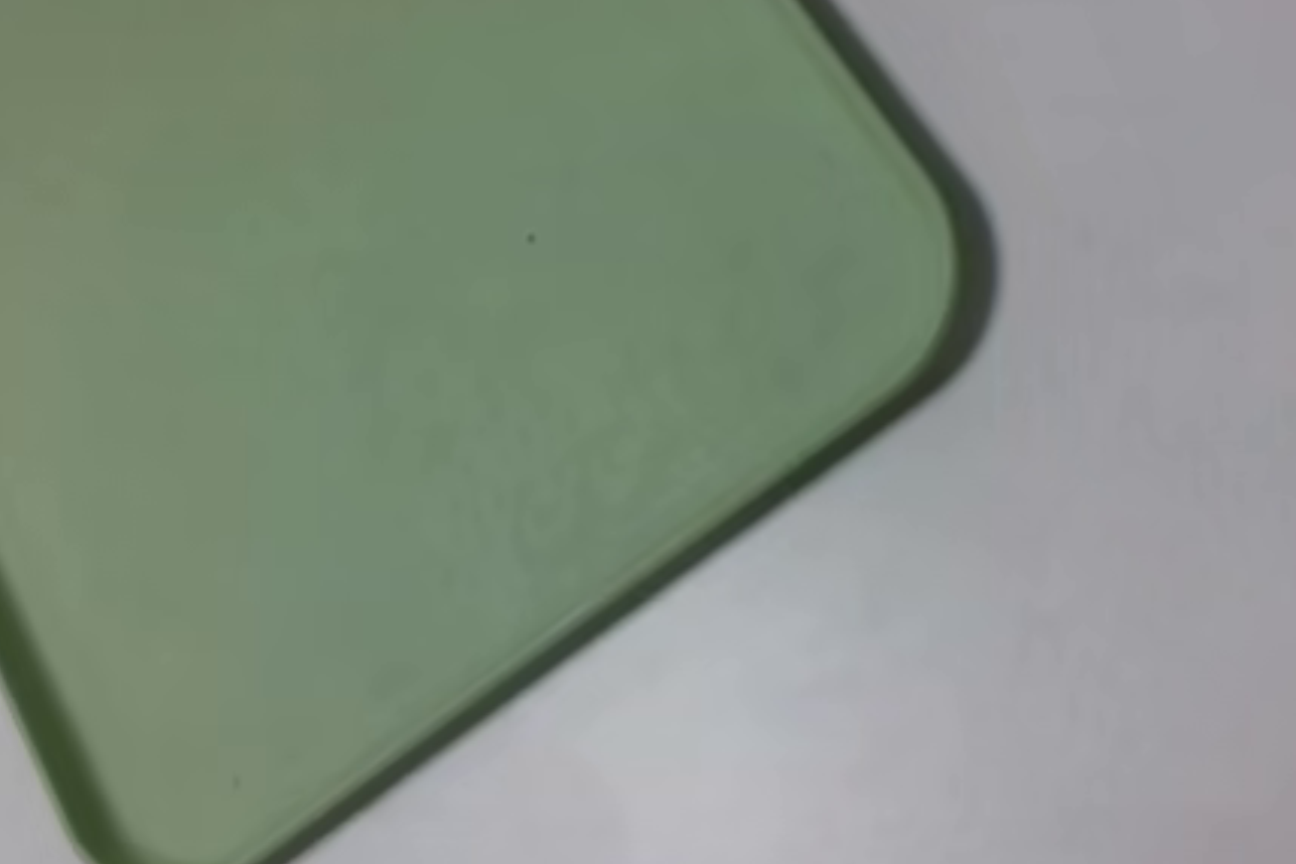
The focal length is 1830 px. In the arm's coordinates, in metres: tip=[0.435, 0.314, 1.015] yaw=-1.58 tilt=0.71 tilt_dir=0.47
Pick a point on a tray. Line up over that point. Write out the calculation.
Tray: at (243, 240)
Spot straight below the gripper: (1146, 788)
Error right in the image ≈ -0.216 m
Error up in the image ≈ 0.140 m
Image right, in the arm's axes = (cos(yaw), sin(yaw)) = (cos(-1.58), sin(-1.58)) = (-0.009, -1.000)
Image up, in the arm's axes = (-sin(yaw), cos(yaw)) = (1.000, -0.009)
Move = error right * image right + error up * image up = -0.216 * (-0.009, -1.000) + 0.140 * (1.000, -0.009) = (0.142, 0.215) m
New position = tip + move = (0.435, 0.314) + (0.142, 0.215) = (0.577, 0.529) m
Distance to move = sqrt(0.142^2 + 0.215^2) = 0.258 m
Lined up already (within 0.02 m)? 0.258 >= 0.02, so no
